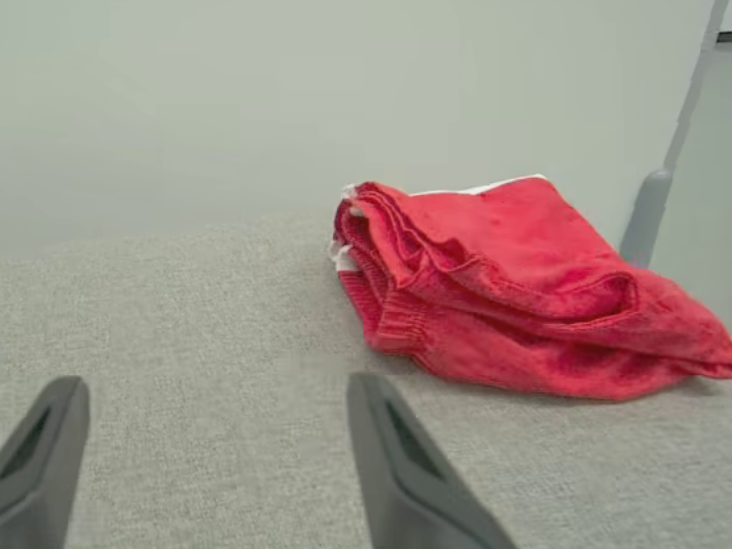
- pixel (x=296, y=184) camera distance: 31 inches
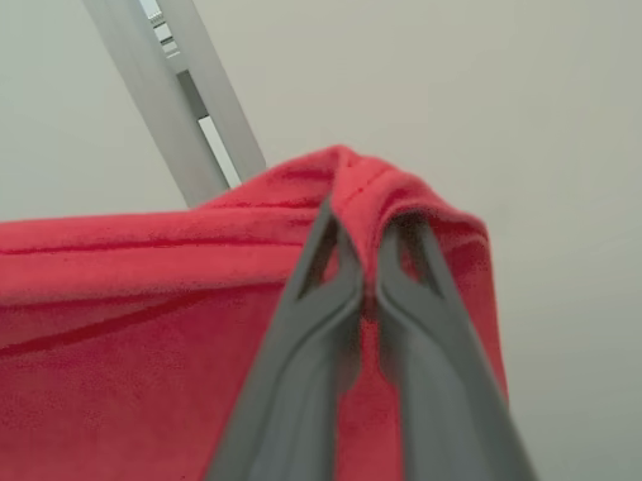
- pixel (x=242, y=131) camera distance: 19 inches
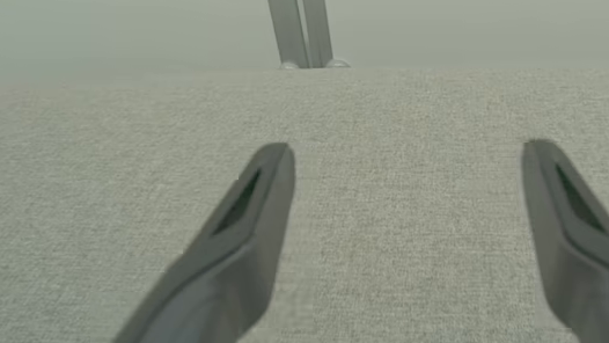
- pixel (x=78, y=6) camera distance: 33 inches
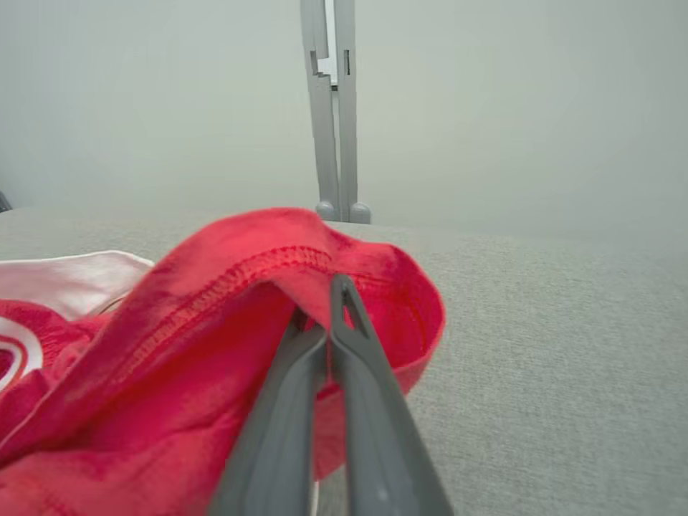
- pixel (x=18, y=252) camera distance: 14 inches
